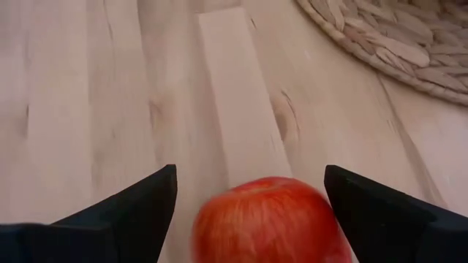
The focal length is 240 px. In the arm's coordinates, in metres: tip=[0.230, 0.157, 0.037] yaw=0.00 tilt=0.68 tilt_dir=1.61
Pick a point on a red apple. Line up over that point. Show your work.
Red apple: pixel (270, 218)
Going straight down, the gripper lands at: (250, 186)
Offset right in the picture ≈ 0.005 m
Offset up in the picture ≈ -0.019 m
Picture right, in the arm's axes = (cos(yaw), sin(yaw)) = (cos(0.00), sin(0.00)) = (1.000, 0.000)
Picture up, in the arm's axes = (-sin(yaw), cos(yaw)) = (0.000, 1.000)
Move = offset right × picture right + offset up × picture up = 0.005 × (1.000, 0.000) + (-0.019) × (0.000, 1.000) = (0.005, -0.019) m
New position = tip + move = (0.230, 0.157) + (0.005, -0.019) = (0.235, 0.138) m
Length of the move = √(0.005² + (-0.019)²) = 0.01965 m
Already lined up (within 0.02 m)? 0.01965 < 0.02, so yes
